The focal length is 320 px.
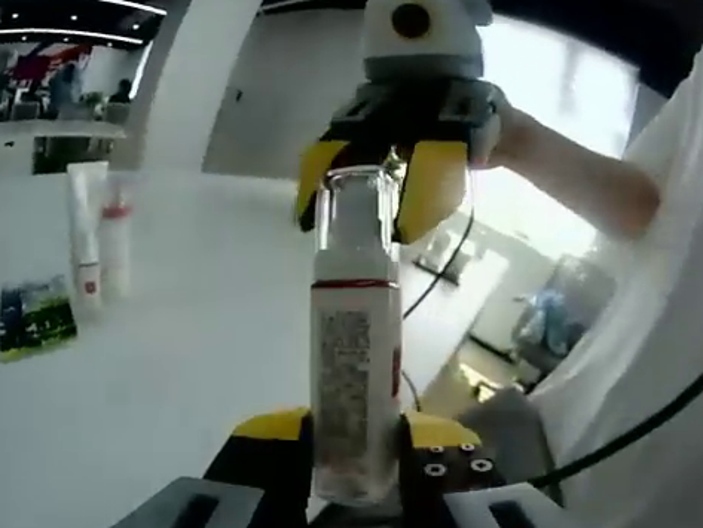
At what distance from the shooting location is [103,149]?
2070 millimetres

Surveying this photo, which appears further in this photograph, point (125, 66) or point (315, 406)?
point (125, 66)

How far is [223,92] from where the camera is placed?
2.391m

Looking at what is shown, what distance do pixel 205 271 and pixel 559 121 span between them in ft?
7.801

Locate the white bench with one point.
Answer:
[61, 402]

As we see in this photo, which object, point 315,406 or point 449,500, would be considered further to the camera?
point 315,406

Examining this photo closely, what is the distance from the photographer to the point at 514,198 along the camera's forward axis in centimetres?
200.2

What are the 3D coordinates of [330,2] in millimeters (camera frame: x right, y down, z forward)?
(-231, -2706, 2415)

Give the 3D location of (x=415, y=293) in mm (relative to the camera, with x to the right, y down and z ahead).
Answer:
(154, 72, 747)

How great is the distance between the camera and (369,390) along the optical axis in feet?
0.291

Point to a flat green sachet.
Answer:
(36, 320)

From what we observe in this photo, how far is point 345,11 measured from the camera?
7.818 ft

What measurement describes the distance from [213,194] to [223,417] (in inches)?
33.45

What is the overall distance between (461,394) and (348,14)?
133.16 inches

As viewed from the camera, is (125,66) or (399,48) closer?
(399,48)

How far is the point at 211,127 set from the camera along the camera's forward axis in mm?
2503

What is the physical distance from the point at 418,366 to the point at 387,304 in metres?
0.412

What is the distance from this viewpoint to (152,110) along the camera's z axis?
1.953m

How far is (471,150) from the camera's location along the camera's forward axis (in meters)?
0.134
